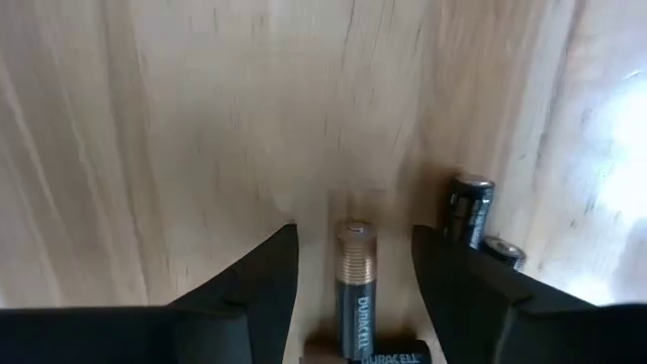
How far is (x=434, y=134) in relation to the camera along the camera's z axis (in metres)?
0.107

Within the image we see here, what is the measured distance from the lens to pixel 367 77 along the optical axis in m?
0.099

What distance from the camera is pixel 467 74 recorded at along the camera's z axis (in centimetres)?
10.1

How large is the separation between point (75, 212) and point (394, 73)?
109 millimetres

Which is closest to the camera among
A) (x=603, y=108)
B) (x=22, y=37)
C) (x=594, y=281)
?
(x=22, y=37)

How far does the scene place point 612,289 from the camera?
0.461 feet

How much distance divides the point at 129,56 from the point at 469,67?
9.9cm

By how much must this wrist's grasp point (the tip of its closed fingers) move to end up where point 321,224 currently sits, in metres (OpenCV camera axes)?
(-0.013, -0.004, 0.006)

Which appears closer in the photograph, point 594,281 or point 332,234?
point 332,234

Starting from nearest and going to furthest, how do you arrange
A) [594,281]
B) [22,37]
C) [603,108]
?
[22,37], [603,108], [594,281]

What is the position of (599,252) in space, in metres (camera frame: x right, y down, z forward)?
(0.110, 0.029, 0.133)

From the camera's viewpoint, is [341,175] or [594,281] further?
[594,281]

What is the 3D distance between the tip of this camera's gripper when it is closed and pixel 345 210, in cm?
1.1

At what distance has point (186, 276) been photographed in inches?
4.59

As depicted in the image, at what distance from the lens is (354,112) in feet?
0.335

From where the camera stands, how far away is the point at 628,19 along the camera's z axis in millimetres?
100

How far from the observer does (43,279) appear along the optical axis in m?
0.111

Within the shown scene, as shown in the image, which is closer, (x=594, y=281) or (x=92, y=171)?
(x=92, y=171)

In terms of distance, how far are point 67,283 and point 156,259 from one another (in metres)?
0.032

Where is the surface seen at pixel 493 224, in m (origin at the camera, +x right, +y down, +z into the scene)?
(0.061, 0.016, 0.122)

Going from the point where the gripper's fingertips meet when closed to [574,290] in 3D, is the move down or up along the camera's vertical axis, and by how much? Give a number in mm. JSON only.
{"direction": "down", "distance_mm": 28}

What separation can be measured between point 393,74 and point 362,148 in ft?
0.080

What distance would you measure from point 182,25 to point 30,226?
0.081m

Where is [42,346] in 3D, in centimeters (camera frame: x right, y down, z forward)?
(-3.1, 1.8, 3.5)

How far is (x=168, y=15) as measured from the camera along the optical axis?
0.286 feet

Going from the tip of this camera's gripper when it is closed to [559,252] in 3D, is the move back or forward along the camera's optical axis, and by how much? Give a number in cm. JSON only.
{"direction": "forward", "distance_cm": 2.1}

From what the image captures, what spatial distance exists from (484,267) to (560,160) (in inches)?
2.67
